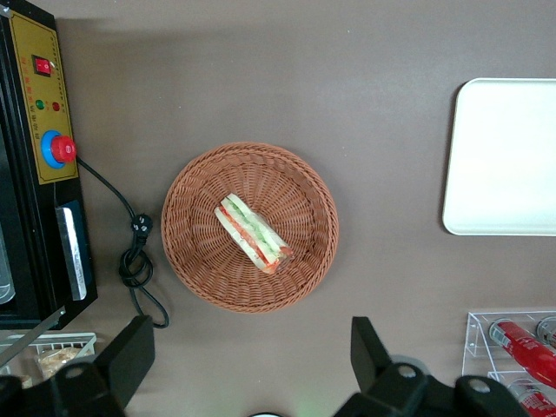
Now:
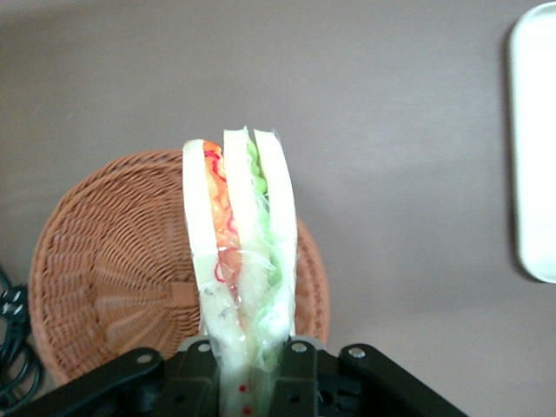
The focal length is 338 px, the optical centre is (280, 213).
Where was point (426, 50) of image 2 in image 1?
[410, 93]
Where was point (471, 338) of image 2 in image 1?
[410, 262]
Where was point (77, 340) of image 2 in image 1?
[184, 249]
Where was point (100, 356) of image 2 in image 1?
[195, 260]
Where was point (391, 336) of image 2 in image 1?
[366, 258]
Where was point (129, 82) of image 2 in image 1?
[223, 89]
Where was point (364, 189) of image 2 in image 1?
[363, 173]
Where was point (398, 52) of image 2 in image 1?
[394, 92]
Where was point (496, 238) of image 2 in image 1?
[432, 208]
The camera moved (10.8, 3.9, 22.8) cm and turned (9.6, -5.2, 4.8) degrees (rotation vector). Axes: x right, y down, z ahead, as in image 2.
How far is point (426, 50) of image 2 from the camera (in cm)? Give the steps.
Same point in image 1: (410, 93)
Lens distortion: small
Corrected for the turn = (410, 93) rotated by (-9.6, 5.2, -4.8) degrees = (431, 139)
Parallax in y = 139 − 50 = 89 px
Pixels from centre = 139 − 213 = -74 px
Depth = (focal length × move down − pixels from centre × move ahead) ÷ parallax = (338 × 3.9 − (-74) × 22.8) ÷ 89 = (1318.2 − (-1687.2)) ÷ 89 = 3005.4 ÷ 89 = 33.8 cm
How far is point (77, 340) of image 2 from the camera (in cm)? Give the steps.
Same point in image 1: (184, 249)
Lens distortion: small
Corrected for the turn = (184, 249) rotated by (-9.6, 5.2, -4.8) degrees = (220, 313)
Parallax in x = 220 − 77 = 143 px
Pixels from centre = 220 − 280 = -60 px
Depth = (focal length × move right − pixels from centre × move ahead) ÷ parallax = (338 × 10.8 − (-60) × 22.8) ÷ 143 = (3650.4 − (-1368)) ÷ 143 = 5018.4 ÷ 143 = 35.1 cm
